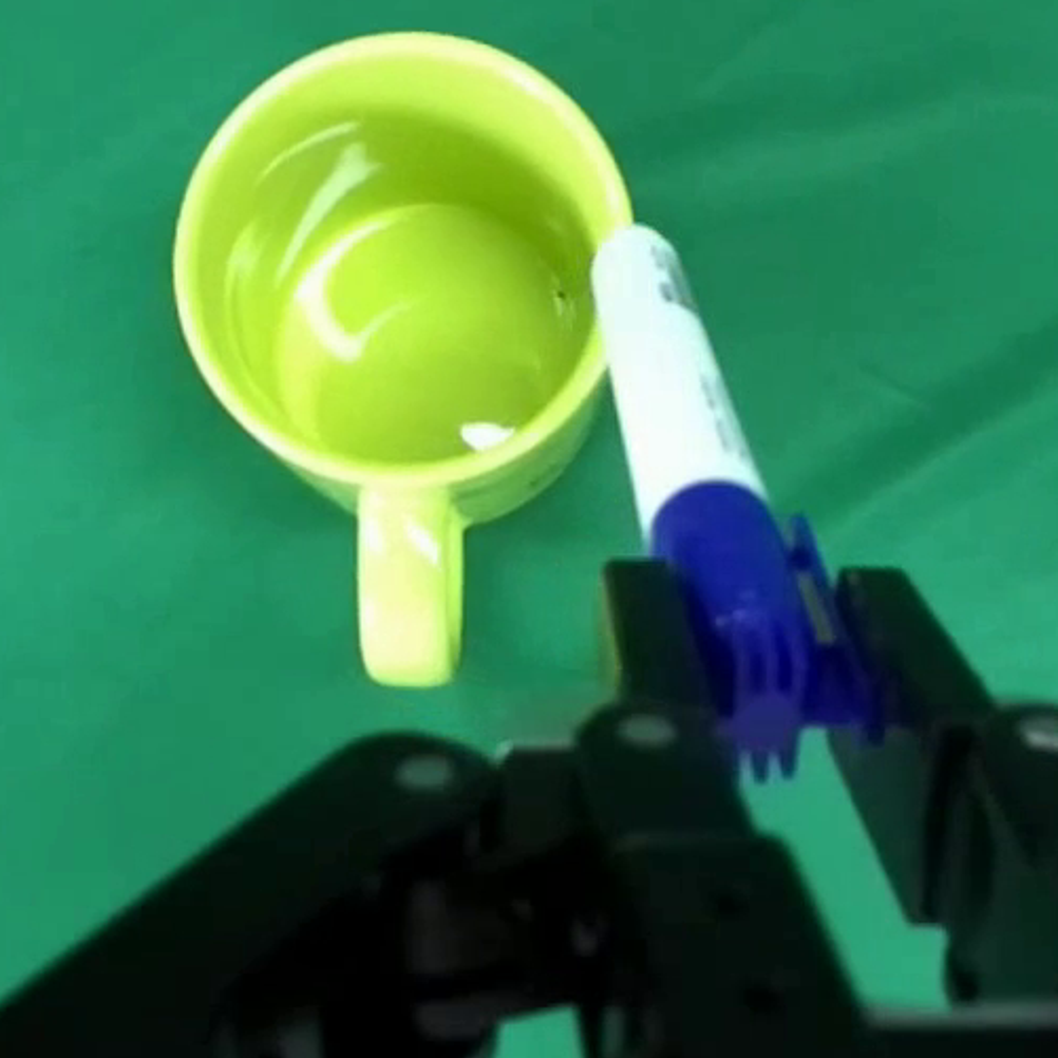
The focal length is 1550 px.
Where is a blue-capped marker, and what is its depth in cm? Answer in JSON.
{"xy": [746, 571], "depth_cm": 16.6}
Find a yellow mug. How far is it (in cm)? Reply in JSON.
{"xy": [408, 195], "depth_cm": 36.7}
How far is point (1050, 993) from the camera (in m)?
0.107
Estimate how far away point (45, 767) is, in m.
0.372
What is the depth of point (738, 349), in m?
0.378
